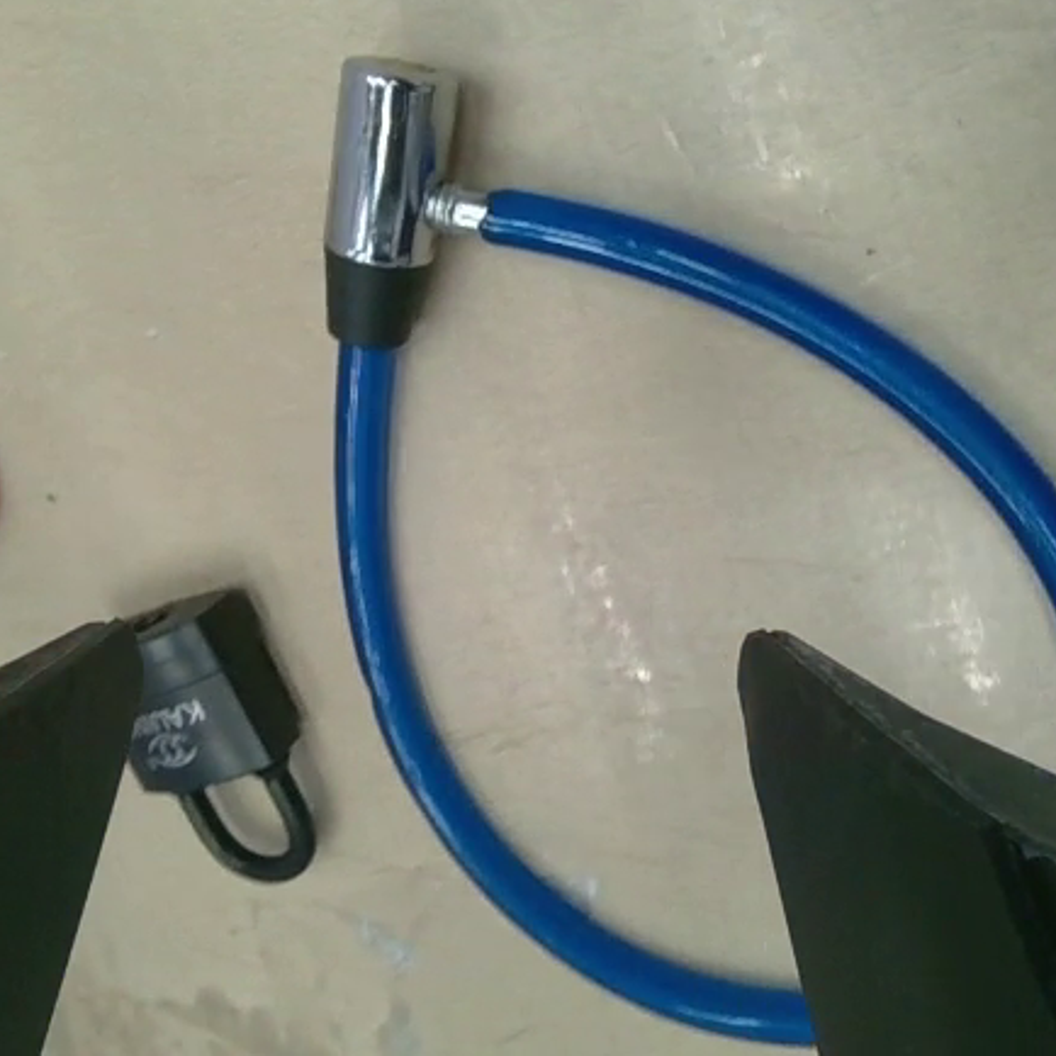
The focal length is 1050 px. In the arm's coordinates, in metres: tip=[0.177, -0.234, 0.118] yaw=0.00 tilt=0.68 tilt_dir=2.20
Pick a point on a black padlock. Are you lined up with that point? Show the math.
Black padlock: at (220, 726)
Spot straight below the gripper: (649, 462)
Error right in the image ≈ -0.106 m
Error up in the image ≈ -0.081 m
Image right, in the arm's axes = (cos(yaw), sin(yaw)) = (cos(0.00), sin(0.00)) = (1.000, 0.000)
Image up, in the arm's axes = (-sin(yaw), cos(yaw)) = (0.000, 1.000)
Move = error right × image right + error up × image up = -0.106 × (1.000, 0.000) + (-0.081) × (0.000, 1.000) = (-0.106, -0.081) m
Goal = tip + move = (0.177, -0.234) + (-0.106, -0.081) = (0.071, -0.315) m
Distance to move = √((-0.106)² + (-0.081)²) = 0.133 m
Lined up (within 0.02 m)? 0.133 ≥ 0.02, so no
